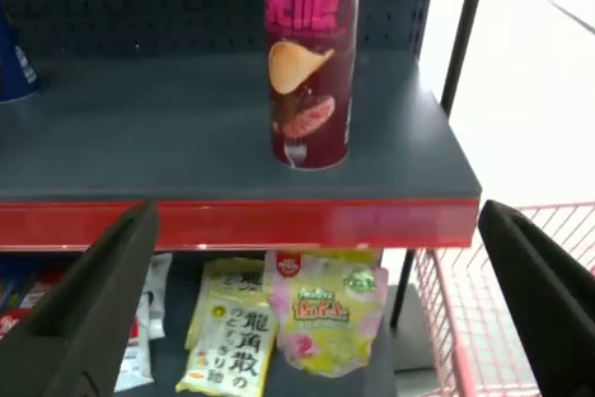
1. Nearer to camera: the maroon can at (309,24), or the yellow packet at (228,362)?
maroon can
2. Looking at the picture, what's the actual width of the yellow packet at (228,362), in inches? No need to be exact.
5
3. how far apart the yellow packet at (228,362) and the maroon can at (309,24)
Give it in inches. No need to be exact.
21
